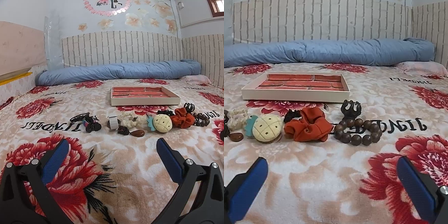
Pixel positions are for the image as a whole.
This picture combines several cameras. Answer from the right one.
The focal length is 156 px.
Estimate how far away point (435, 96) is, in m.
0.567
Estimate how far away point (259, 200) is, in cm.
14.7
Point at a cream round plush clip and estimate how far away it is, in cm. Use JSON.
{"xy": [267, 131], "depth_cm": 25.3}
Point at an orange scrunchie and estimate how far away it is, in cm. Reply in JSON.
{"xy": [309, 128], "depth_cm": 25.9}
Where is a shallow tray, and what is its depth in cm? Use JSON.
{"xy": [293, 96], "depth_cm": 43.2}
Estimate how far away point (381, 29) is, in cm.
133.8
